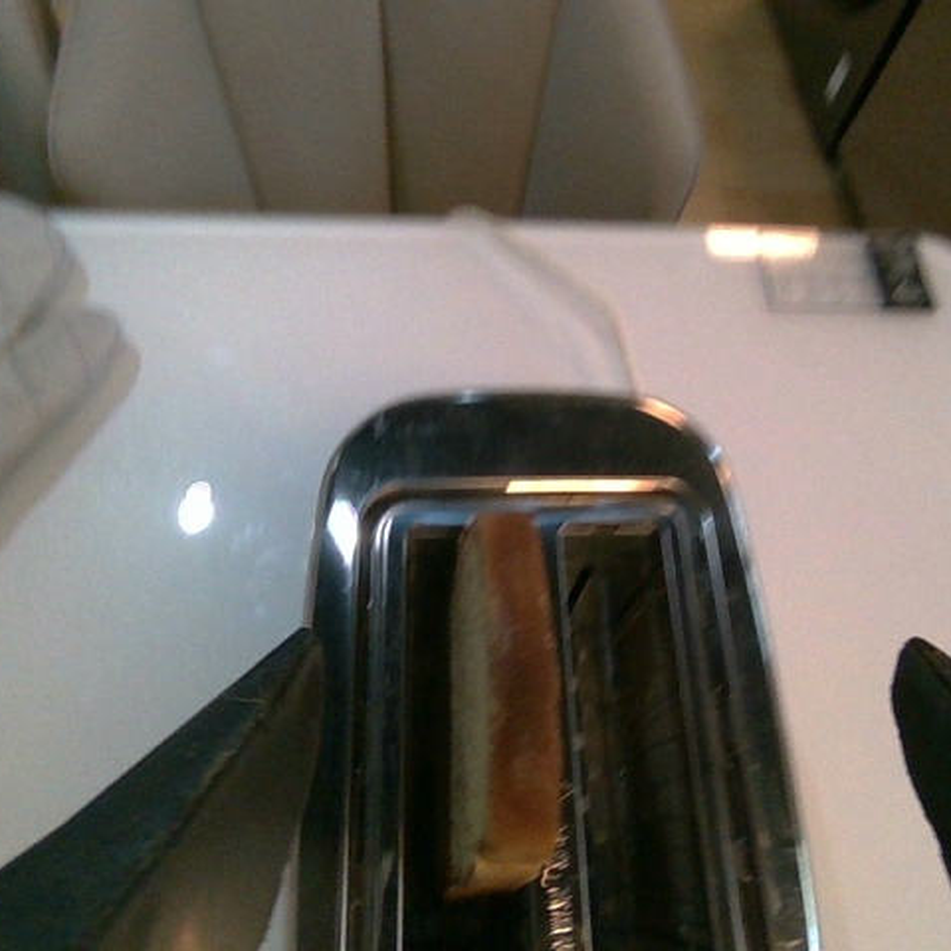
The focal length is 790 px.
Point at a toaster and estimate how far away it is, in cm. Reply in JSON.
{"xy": [353, 597], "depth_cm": 25.8}
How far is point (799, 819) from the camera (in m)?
0.246
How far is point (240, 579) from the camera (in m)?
0.449
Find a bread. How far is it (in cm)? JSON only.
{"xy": [506, 694], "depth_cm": 20.0}
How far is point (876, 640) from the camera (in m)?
0.482
